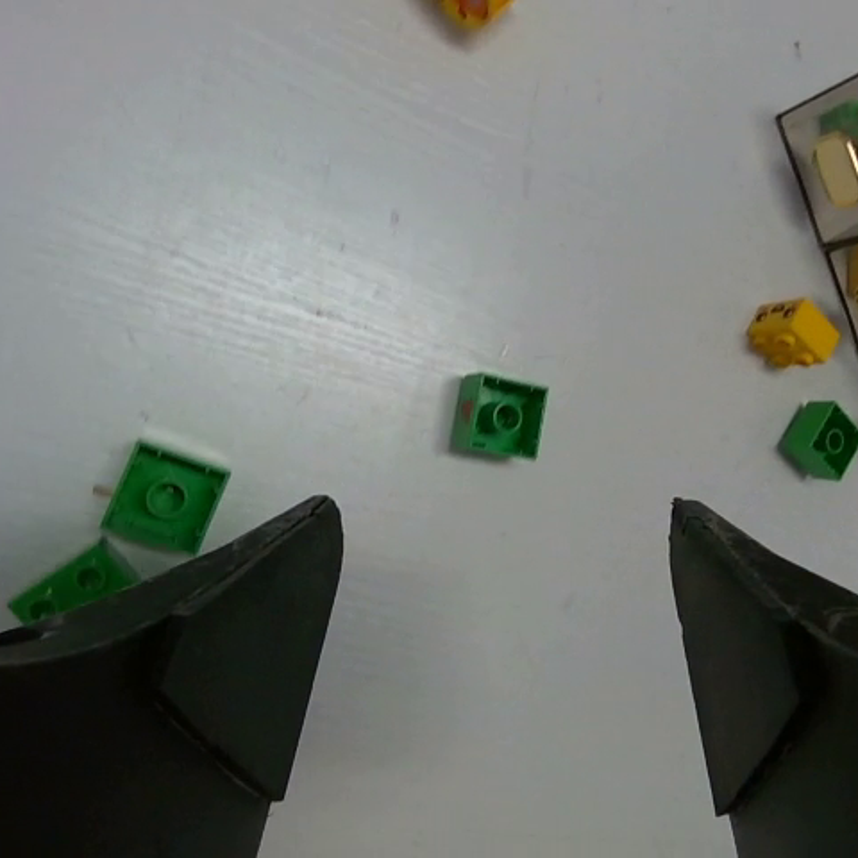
Of the two candidates, the yellow brick at (789, 331) and the green lego at (161, 508), the one nearest the TCP is the green lego.
Measured at the fingertips, my distance to the small green brick at (821, 438) is 28.4 centimeters.
